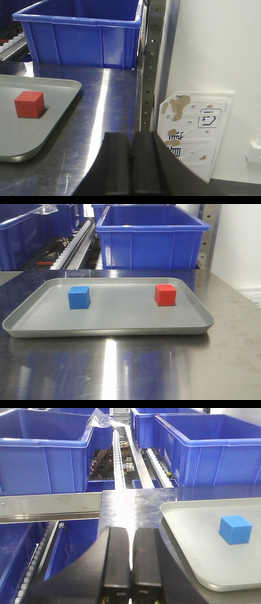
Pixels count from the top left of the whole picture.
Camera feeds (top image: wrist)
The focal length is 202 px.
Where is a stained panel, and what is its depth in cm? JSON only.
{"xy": [195, 127], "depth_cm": 89.9}
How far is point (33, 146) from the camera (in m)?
0.295
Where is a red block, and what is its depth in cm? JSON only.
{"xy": [28, 104], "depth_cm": 34.3}
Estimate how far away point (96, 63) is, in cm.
61.6
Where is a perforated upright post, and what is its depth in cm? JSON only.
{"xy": [150, 61], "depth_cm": 72.3}
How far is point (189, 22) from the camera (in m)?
0.759
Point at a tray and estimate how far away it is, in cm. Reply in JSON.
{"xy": [24, 139], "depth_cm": 30.9}
